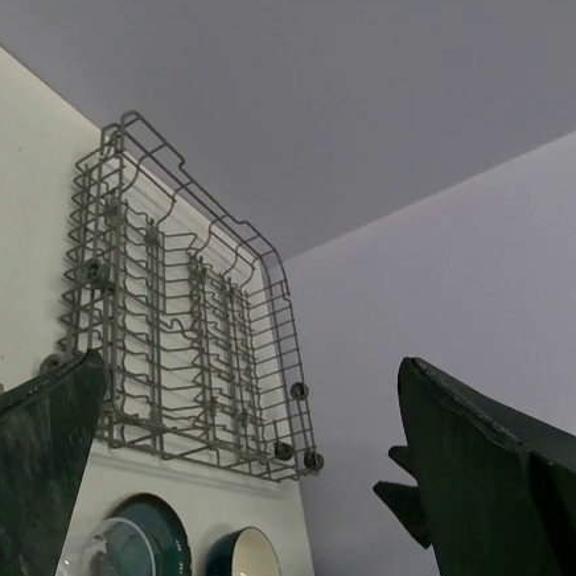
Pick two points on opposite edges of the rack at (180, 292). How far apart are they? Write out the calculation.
Actual size ≈ 51.7 cm
Opposite edges: (132, 111), (203, 463)
Apparent size = √((203 - 132)² + (463 - 111)²) = 359 px
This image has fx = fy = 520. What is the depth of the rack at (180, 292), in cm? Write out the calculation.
Depth = focal length · actual size / apparent size = 520 · 51.7 / 359 = 74.9 cm
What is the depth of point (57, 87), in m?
0.711
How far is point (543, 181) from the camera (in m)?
0.947
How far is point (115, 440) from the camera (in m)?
0.566
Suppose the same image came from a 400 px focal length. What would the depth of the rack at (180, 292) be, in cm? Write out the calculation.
Depth = focal length · actual size / apparent size = 400 · 51.7 / 359 = 57.6 cm
